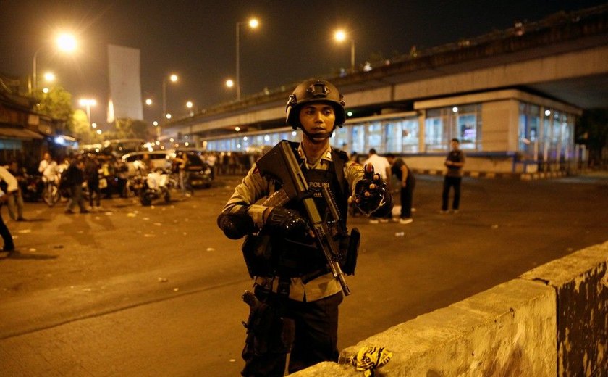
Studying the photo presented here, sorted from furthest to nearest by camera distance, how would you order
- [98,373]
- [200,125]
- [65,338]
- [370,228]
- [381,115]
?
1. [200,125]
2. [381,115]
3. [370,228]
4. [65,338]
5. [98,373]

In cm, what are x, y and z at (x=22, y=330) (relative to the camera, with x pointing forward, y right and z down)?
(442, -279, 140)

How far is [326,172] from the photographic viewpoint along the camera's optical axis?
8.28 ft

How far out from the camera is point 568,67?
72.0ft

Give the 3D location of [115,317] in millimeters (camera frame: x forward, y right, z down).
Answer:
(4758, -2013, 1380)

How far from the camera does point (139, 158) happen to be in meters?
20.8

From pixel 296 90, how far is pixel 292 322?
1343mm

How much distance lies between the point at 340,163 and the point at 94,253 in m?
6.68

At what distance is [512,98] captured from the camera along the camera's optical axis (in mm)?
24688

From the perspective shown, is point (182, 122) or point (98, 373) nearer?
point (98, 373)

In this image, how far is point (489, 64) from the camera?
25.1 m

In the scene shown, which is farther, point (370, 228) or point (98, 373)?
point (370, 228)

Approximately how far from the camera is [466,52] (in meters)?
24.8

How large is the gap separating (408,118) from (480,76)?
6.63m

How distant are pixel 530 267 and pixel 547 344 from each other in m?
4.31

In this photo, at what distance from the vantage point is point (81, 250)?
8047 mm

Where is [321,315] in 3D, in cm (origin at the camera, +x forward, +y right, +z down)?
(241, 10, 68)

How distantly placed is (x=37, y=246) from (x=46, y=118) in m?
25.5

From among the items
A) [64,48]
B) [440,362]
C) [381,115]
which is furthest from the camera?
[381,115]

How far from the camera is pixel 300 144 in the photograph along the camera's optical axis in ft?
8.69

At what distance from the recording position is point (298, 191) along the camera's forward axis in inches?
92.2

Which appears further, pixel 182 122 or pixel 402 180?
pixel 182 122

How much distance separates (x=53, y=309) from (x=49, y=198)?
1112 cm
